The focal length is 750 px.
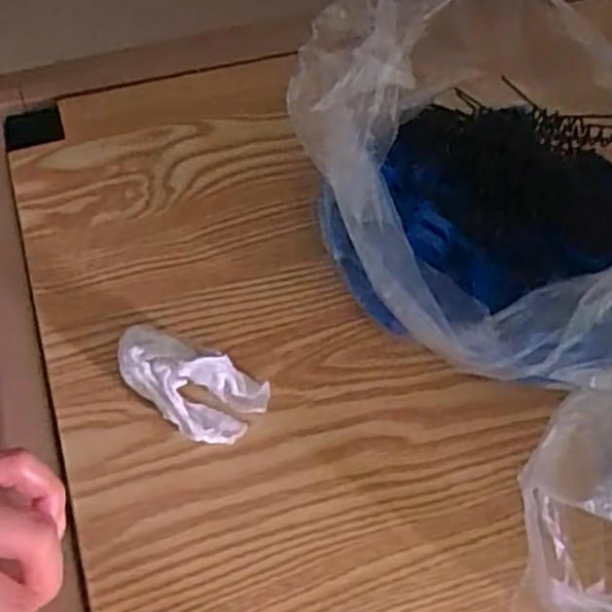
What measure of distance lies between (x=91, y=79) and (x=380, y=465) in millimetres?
384

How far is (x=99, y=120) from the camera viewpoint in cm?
56.3

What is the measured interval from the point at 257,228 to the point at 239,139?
0.081 meters

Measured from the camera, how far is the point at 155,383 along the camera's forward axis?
0.435 meters

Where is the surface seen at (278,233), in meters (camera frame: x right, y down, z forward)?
(-0.019, -0.051, 0.519)

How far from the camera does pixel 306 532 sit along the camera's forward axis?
16.32 inches

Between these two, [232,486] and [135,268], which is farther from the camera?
[135,268]

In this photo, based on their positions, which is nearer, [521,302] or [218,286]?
[521,302]

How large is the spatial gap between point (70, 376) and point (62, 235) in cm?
10.4

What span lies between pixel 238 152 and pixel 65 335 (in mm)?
186

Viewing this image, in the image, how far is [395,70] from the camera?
0.379 meters

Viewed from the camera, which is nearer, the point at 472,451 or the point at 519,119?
the point at 472,451

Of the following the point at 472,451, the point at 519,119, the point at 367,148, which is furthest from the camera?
the point at 519,119

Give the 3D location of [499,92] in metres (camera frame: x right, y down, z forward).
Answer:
(0.146, -0.161, 0.560)

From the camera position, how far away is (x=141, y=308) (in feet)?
1.575

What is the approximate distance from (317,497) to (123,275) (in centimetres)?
19.1

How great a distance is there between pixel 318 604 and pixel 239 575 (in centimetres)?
4.4

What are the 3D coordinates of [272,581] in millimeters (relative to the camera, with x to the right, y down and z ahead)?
(-17, 144, 401)

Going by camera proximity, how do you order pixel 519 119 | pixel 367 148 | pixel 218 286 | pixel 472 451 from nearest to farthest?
pixel 367 148 → pixel 472 451 → pixel 218 286 → pixel 519 119

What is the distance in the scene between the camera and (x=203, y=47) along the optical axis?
2.019ft

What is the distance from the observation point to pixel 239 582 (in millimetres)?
400

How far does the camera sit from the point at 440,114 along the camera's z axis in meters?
0.538

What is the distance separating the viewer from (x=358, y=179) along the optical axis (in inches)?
16.46
